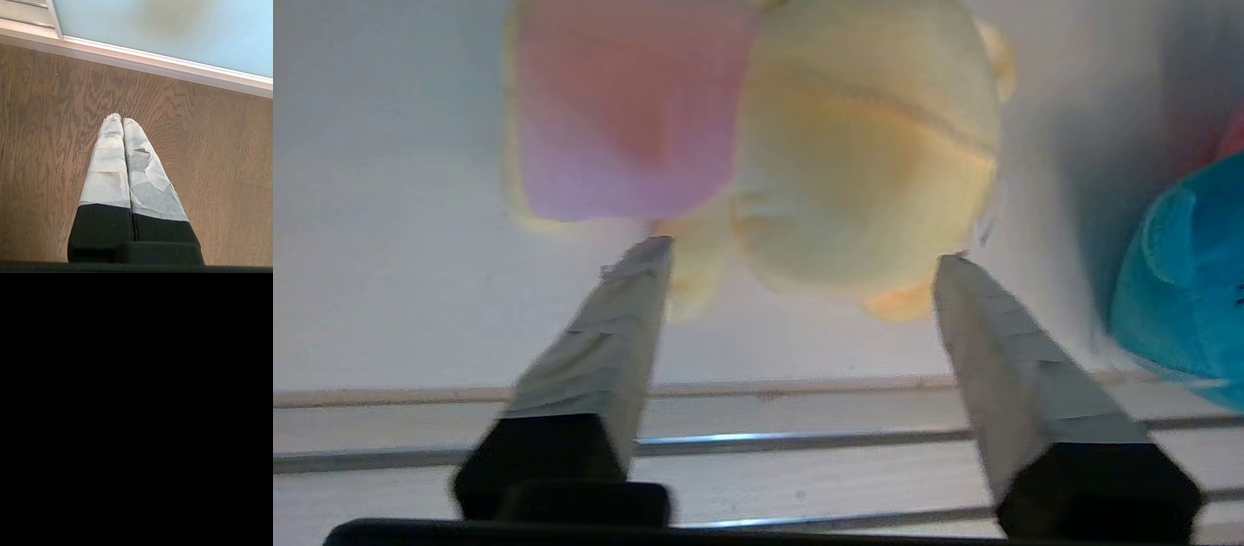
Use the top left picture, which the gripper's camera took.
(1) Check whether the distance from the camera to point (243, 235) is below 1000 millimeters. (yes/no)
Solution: Yes
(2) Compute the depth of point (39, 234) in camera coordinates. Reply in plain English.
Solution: Relative to the camera, point (39, 234) sits at a depth of 538 millimeters.
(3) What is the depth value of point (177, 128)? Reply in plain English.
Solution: Point (177, 128) appears at a camera distance of 599 millimeters.
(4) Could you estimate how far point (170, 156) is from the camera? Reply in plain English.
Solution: Point (170, 156) appears at a camera distance of 594 millimeters.
